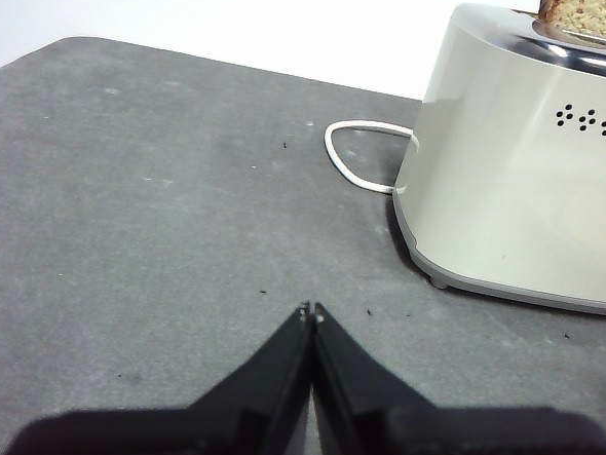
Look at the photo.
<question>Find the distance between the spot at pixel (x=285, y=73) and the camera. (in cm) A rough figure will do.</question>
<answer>I'd estimate 76 centimeters.</answer>
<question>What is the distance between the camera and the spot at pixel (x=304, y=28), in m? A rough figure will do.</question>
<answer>Somewhere near 0.72 meters.</answer>
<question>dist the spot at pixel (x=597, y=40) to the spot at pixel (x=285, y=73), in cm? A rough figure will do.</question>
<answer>approx 52 centimeters</answer>
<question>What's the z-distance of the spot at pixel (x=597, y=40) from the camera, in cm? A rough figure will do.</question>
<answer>Close to 30 centimeters.</answer>
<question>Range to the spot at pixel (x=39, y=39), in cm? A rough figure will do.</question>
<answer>It's about 72 centimeters away.</answer>
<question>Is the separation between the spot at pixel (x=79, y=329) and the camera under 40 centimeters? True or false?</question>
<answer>True.</answer>
